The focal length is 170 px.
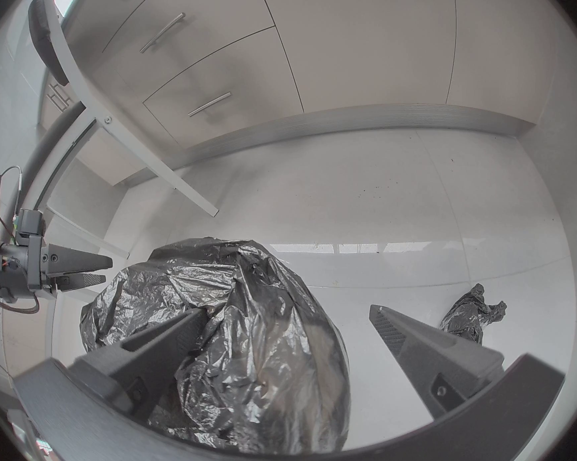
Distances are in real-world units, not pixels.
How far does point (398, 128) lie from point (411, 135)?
52 millimetres

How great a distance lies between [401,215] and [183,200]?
26.86 inches

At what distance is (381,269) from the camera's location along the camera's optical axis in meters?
0.293

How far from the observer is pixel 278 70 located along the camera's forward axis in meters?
0.298

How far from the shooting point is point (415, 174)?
350 mm

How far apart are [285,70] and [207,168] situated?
46.3 cm

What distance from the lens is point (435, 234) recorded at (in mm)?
284

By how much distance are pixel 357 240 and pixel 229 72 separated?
481mm

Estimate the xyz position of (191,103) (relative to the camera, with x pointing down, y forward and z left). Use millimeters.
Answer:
(-357, 373, 275)

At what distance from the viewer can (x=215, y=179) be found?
0.565 meters

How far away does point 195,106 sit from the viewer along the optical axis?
0.381 metres

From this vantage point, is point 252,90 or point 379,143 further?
point 379,143

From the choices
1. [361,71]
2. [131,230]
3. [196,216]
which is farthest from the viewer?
[131,230]

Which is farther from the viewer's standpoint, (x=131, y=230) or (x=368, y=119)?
(x=131, y=230)

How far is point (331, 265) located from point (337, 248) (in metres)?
0.038

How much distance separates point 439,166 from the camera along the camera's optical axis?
1.108 ft

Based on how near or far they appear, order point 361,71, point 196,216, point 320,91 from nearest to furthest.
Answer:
1. point 361,71
2. point 320,91
3. point 196,216

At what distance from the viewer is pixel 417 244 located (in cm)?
28.9

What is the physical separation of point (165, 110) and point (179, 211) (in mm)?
345

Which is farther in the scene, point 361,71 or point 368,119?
point 368,119

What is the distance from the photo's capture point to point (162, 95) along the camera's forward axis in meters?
0.335

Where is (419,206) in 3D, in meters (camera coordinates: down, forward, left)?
(-0.049, 0.318, -0.282)

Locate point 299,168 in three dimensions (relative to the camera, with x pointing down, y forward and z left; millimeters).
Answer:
(-174, 464, -32)
